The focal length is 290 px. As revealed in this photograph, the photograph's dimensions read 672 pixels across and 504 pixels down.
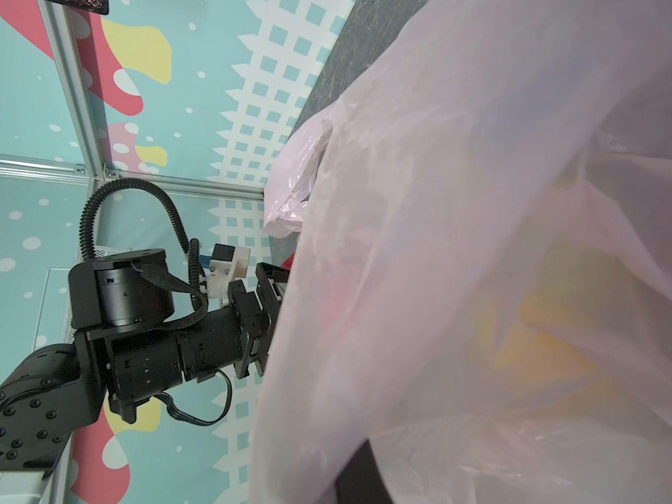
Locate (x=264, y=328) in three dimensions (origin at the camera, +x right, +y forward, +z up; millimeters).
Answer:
(-70, 291, -69)

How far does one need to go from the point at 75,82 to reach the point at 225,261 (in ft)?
1.54

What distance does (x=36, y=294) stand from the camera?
2.045 feet

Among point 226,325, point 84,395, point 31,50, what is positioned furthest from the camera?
point 31,50

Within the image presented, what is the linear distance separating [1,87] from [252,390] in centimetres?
76.5

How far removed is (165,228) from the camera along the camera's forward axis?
797 millimetres

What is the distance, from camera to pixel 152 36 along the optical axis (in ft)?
1.65

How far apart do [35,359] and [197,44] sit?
1.712 feet

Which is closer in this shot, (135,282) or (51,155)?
(135,282)

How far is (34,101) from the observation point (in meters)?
0.57

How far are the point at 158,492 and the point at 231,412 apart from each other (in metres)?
0.18

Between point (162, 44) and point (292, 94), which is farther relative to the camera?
point (292, 94)

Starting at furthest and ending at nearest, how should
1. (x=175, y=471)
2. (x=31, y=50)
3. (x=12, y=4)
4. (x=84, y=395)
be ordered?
(x=175, y=471)
(x=31, y=50)
(x=12, y=4)
(x=84, y=395)

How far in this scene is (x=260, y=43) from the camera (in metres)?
0.55

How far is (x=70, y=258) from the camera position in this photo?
671 millimetres

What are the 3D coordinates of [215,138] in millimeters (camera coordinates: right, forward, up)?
(-304, 733, 268)

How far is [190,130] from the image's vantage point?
2.290ft

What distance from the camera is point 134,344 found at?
0.876 ft

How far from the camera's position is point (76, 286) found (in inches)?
9.71

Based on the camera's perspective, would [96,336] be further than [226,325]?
No

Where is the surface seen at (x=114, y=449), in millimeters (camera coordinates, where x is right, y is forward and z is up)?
(-437, 599, -365)

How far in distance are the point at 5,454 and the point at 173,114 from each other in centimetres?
62.0

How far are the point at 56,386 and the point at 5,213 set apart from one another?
68.2 cm
